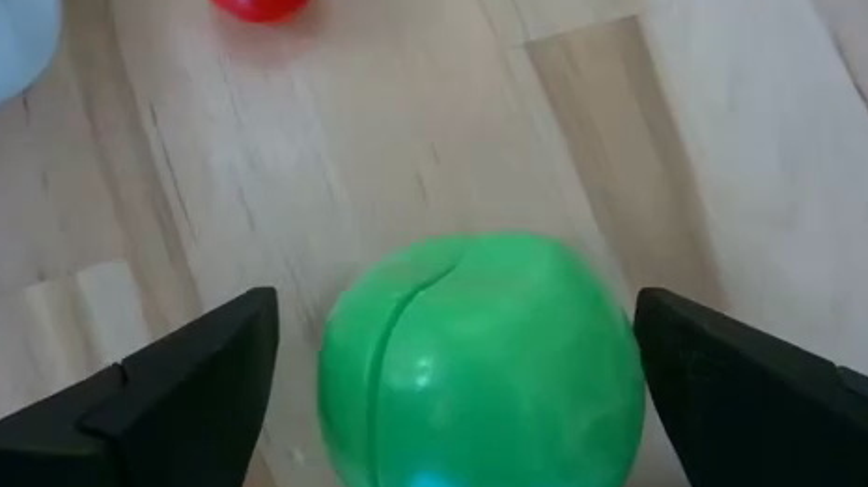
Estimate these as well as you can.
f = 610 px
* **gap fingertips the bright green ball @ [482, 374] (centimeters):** 2.8
